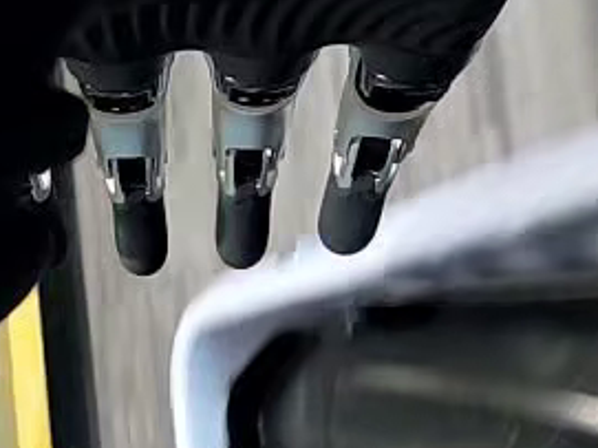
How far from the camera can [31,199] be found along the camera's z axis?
0.07 metres

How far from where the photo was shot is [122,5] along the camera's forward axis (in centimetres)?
6.7

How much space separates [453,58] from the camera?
0.11 m

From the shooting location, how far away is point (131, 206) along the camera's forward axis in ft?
0.55

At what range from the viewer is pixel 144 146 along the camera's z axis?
152mm

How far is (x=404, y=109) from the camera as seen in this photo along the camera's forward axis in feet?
0.45
